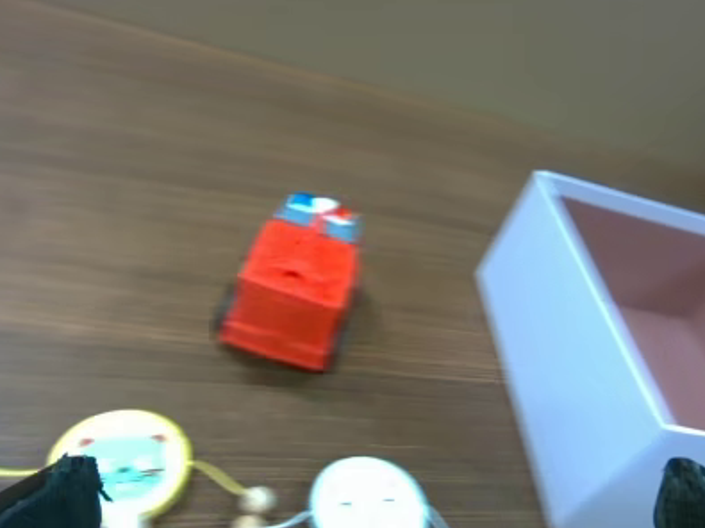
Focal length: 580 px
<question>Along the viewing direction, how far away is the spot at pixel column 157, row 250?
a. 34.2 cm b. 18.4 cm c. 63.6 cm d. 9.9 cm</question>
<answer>a</answer>
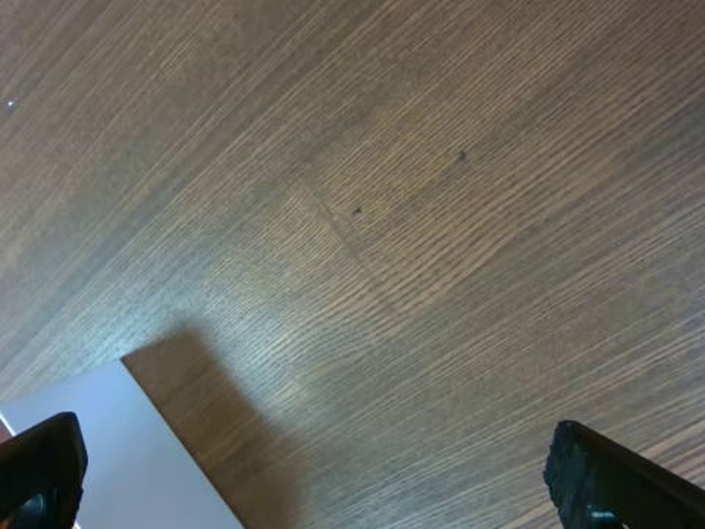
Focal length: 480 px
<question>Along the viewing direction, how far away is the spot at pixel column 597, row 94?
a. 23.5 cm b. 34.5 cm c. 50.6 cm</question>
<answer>a</answer>
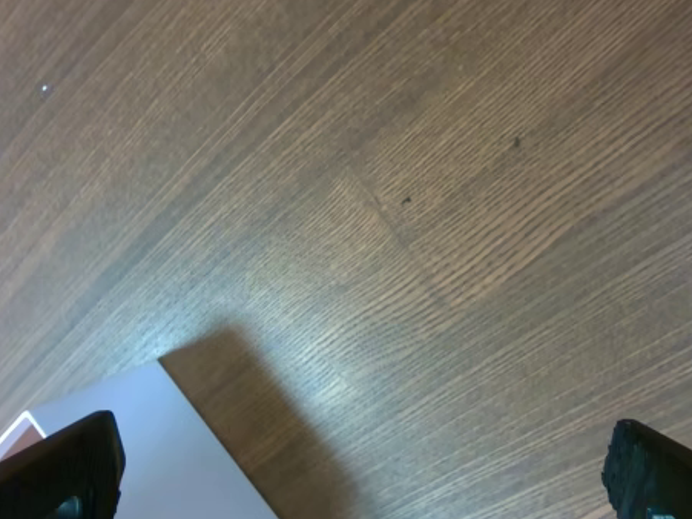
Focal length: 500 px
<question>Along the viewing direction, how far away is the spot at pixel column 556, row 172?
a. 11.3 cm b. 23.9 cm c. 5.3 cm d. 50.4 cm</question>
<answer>b</answer>
